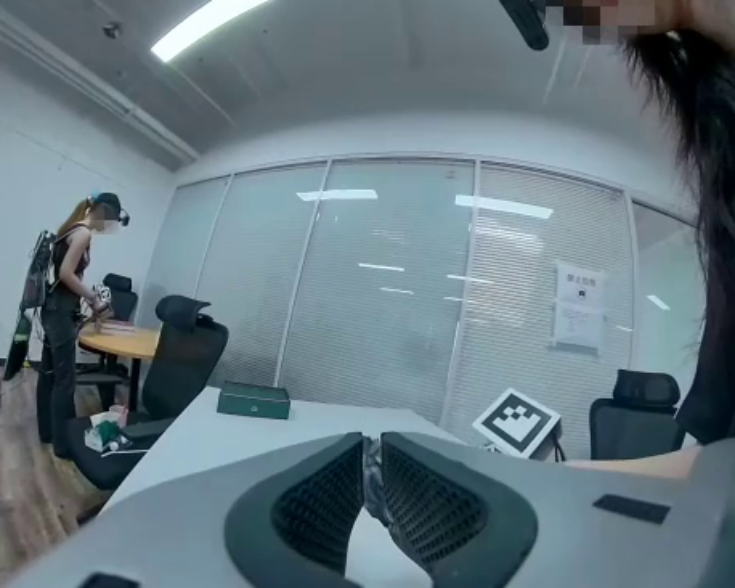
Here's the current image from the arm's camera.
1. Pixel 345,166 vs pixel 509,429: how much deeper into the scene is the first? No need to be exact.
5 feet
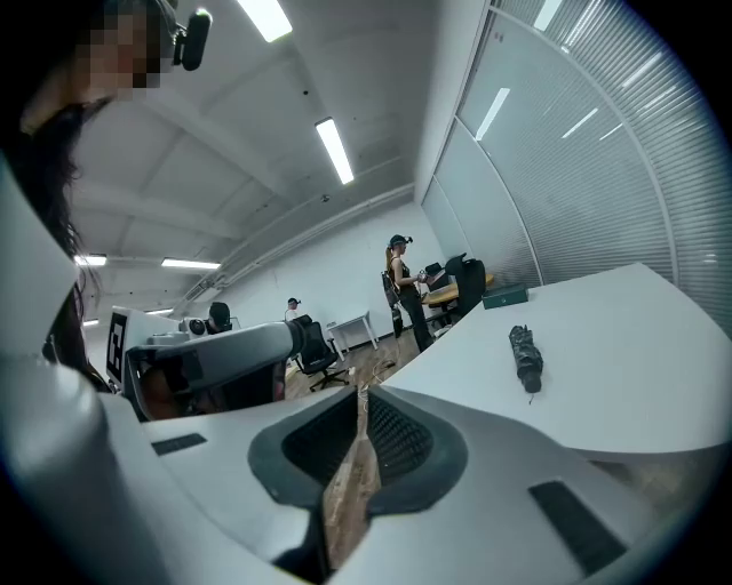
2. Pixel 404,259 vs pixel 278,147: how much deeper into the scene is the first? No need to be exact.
5 feet
